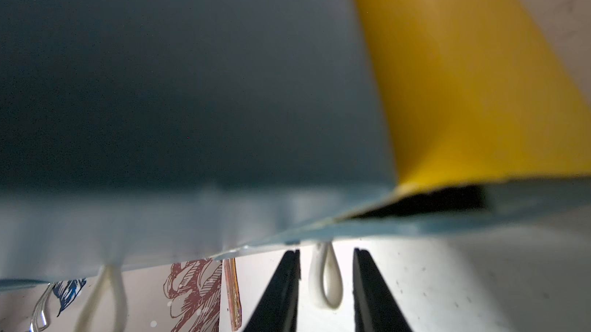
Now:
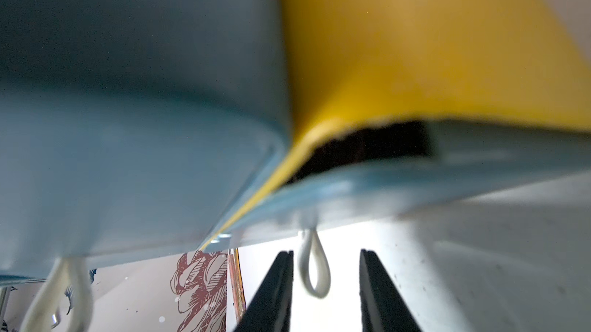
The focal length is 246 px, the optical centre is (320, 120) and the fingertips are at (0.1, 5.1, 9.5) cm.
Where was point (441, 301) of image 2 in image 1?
[440, 306]
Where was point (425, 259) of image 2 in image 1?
[425, 267]
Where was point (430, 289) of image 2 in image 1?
[430, 294]
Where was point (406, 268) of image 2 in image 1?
[407, 275]
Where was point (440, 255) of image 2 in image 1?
[441, 264]
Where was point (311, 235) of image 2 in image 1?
[326, 247]
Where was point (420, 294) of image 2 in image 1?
[421, 299]
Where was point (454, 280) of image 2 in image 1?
[452, 286]
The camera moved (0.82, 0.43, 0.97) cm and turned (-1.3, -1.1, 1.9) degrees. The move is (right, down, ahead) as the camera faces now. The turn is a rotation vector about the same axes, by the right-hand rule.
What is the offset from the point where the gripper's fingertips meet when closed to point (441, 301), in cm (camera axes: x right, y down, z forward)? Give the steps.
In image 1: (440, 306)
Lens distortion: small
With the camera's turn undone = (440, 306) rotated by (1.3, 1.1, -1.9) degrees = (450, 295)
Parallax in x = 450 - 441 = 9 px, too small to triangulate
Depth ≈ 8.9 cm
Right of the camera ≈ 4.4 cm
Down from the camera ≈ 6.2 cm
From the fingertips = (right, down, depth) - fingertips = (4.4, 6.2, 8.9) - (0.1, 5.1, 9.5) = (4.3, 1.1, -0.6) cm
Would closing now pinch that exact spot? maybe
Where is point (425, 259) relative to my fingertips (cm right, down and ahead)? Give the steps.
In image 1: (425, 267)
Lens distortion: small
With the camera's turn undone = (425, 267) rotated by (1.3, 1.1, -1.9) degrees = (434, 257)
Parallax in x = 434 - 425 = 9 px, too small to triangulate
Depth ≈ 9.6 cm
Right of the camera ≈ 4.1 cm
Down from the camera ≈ 5.1 cm
From the fingertips = (right, down, depth) - fingertips = (4.1, 5.1, 9.6) - (0.1, 5.1, 9.5) = (4.0, 0.0, 0.1) cm
Would closing now pinch that exact spot? maybe
